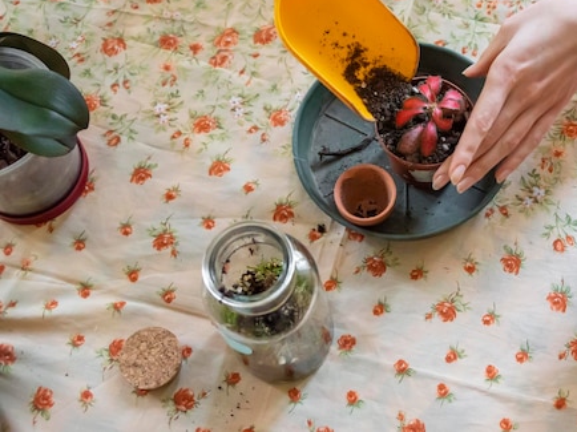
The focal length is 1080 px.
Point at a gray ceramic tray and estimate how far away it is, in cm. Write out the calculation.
Pixel: (364, 148)
Edge pixels: (295, 121), (487, 204)
Span in pixels = √((487 − 295)² + (204 − 121)²) = 209 px
Actual span ≈ 16.0 cm
Distance from the camera = focal length × actual span ÷ span in pixels = 1080 × 16.0 ÷ 209 = 82.7 cm
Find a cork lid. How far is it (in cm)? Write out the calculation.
Pixel: (150, 358)
Edge pixels: (125, 379), (174, 335)
Span in pixels = √((174 − 125)² + (379 − 335)²) = 66 px
Actual span ≈ 4.6 cm
Distance from the camera = focal length × actual span ÷ span in pixels = 1080 × 4.6 ÷ 66 = 75.3 cm
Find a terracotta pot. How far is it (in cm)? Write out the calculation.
Pixel: (416, 168)
Edge pixels: (404, 180), (451, 83)
Span in pixels = √((451 − 404)² + (180 − 83)²) = 108 px
Actual span ≈ 7.8 cm
Distance from the camera = focal length × actual span ÷ span in pixels = 1080 × 7.8 ÷ 108 = 78.0 cm
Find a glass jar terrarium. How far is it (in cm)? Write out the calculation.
Pixel: (267, 301)
Edge pixels: (229, 226), (305, 375)
Span in pixels = √((305 − 229)² + (375 − 226)²) = 167 px
Actual span ≈ 10.8 cm
Distance from the camera = focal length × actual span ÷ span in pixels = 1080 × 10.8 ÷ 167 = 69.8 cm
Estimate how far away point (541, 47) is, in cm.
75.7
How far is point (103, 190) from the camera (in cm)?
81.2
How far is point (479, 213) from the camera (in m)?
0.797
